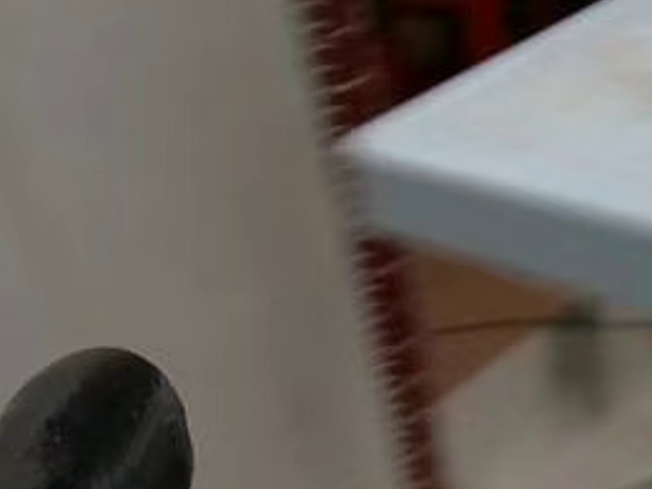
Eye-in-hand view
Distance from camera to the spot at (41, 8): does it exceed 40 cm?
Answer:
Yes
Tell me the distance from the viewpoint to the spot at (495, 101). Reply in plain English.
Answer:
Maybe 51.1 cm.
Depth difference? the spot at (61, 114) vs. the spot at (184, 482). Reply in plain English.
Answer:
Estimated 77.9 cm.
What's the distance between the spot at (239, 134) and the spot at (495, 101)? Reply in plain English.
Answer:
The distance is about 49.4 cm.
Where along the depth axis is the spot at (106, 136), counting from the camera? Reply in plain English.
Answer:
Roughly 90.2 cm from the viewpoint.
The spot at (41, 8) and the spot at (174, 211): distance? Reply in plain English.
Answer:
About 19.5 cm.
So is the spot at (174, 211) further from the camera than 200 cm, would you say?
Answer:
No
Range to the spot at (239, 134)? Reply in plain English.
Answer:
Estimated at 97.7 cm.
